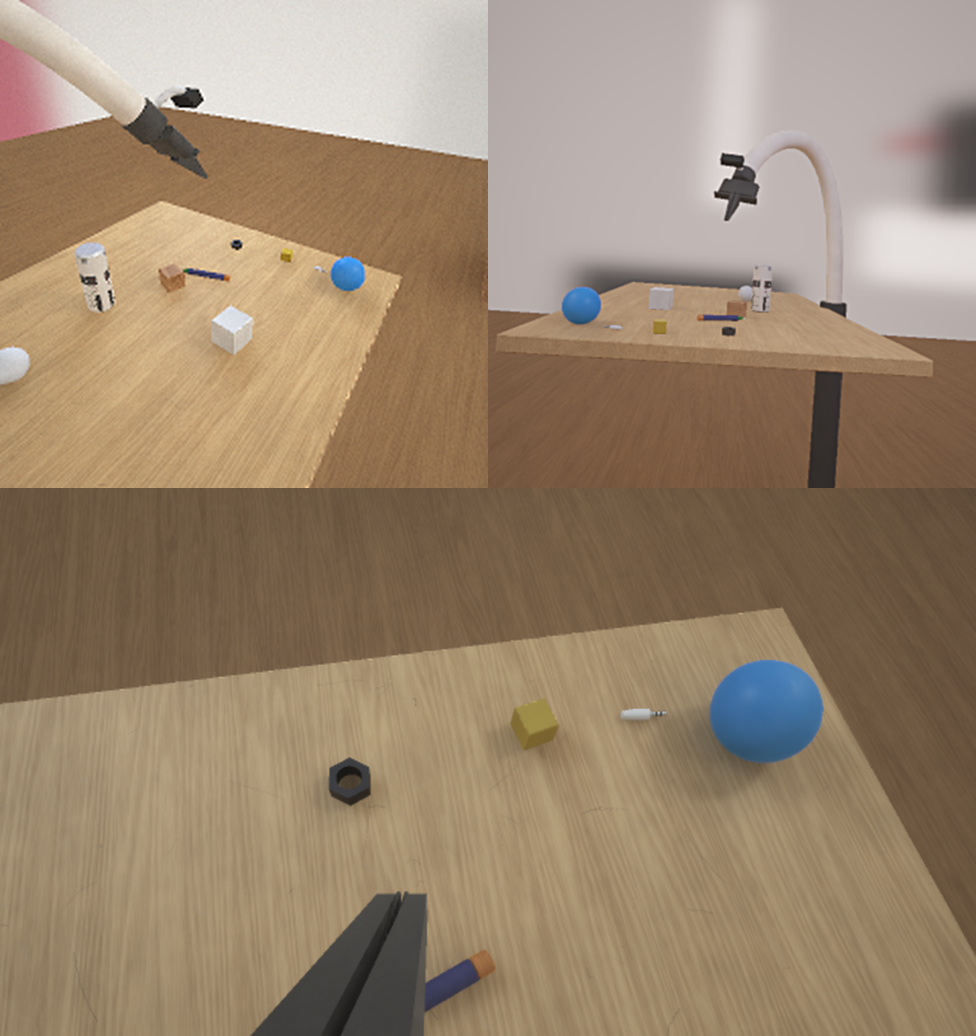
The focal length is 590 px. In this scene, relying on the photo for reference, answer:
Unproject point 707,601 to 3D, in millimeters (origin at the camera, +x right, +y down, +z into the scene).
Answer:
(617, -453, 1673)

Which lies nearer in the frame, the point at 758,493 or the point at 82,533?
the point at 82,533

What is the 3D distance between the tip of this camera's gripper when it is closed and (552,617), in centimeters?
152.5

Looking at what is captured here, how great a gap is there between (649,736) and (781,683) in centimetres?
9.6

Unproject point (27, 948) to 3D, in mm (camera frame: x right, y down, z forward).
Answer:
(-261, 106, 336)

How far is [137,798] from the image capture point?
15.03 inches

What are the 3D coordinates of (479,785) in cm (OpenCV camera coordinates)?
(-0.6, 1.6, 41.1)

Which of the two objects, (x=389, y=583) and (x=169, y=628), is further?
(x=389, y=583)

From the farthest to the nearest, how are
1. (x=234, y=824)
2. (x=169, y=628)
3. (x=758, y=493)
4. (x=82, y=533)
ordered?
(x=758, y=493) > (x=82, y=533) > (x=169, y=628) > (x=234, y=824)

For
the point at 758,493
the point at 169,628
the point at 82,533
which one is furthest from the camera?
the point at 758,493

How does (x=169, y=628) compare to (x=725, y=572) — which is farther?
(x=725, y=572)

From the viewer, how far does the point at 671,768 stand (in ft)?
1.42

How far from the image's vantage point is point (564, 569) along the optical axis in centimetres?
167.0

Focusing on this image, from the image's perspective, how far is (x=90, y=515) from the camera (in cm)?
157.8

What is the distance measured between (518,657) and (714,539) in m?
1.59

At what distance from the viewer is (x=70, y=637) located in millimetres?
1405

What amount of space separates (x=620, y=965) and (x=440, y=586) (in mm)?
1382

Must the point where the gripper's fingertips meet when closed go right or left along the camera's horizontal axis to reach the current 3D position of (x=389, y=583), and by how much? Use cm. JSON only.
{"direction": "left", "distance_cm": 24.2}

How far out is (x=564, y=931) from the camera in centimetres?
37.3

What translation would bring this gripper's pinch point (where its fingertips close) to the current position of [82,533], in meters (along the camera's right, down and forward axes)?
(-1.036, -0.630, 1.411)

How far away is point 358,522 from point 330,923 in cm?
154.2

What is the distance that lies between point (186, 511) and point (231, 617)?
39.3 cm

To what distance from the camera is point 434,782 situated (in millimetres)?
408

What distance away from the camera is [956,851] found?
4.599 ft

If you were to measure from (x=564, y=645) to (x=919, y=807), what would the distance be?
4.586 ft

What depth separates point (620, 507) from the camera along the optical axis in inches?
71.23
